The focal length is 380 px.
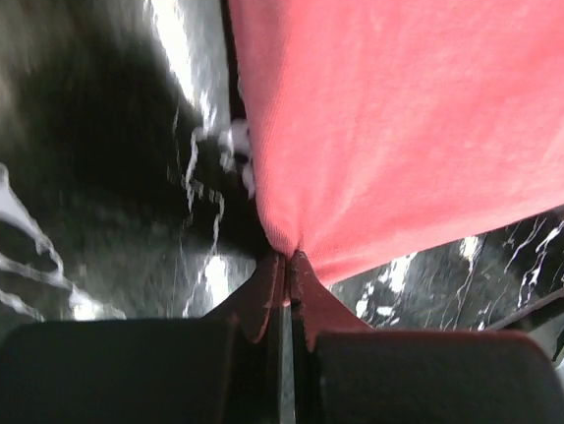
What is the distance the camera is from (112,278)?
12.7 cm

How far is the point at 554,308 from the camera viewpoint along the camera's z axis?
13.81 inches

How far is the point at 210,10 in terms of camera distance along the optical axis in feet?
0.325

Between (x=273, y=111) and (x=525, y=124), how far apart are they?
11.9cm

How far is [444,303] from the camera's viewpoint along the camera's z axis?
239mm

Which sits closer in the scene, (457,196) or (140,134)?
(140,134)

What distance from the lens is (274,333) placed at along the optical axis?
71 millimetres

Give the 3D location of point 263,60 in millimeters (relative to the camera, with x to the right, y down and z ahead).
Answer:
(-5, -43, 108)

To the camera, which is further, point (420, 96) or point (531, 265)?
point (531, 265)

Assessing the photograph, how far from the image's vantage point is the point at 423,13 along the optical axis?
120 millimetres

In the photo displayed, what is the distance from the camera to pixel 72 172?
105mm

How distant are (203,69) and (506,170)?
0.145m

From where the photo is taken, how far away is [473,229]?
0.193 metres

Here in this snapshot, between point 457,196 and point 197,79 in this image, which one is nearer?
point 197,79

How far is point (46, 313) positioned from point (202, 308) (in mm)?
52

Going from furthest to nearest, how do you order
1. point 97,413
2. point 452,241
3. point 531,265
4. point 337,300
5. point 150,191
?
point 531,265 > point 452,241 > point 150,191 > point 337,300 > point 97,413

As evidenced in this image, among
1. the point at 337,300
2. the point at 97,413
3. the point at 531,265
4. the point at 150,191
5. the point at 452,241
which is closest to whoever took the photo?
the point at 97,413

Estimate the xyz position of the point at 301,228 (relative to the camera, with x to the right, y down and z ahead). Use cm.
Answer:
(0.7, 0.6, 14.3)

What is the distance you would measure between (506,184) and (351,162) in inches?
3.63

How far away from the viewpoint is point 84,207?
11.1 centimetres

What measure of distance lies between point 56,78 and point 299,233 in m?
0.089

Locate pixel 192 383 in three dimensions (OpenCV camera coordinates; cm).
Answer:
(-0.7, 1.4, 3.1)

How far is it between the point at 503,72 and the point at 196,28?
0.119 m
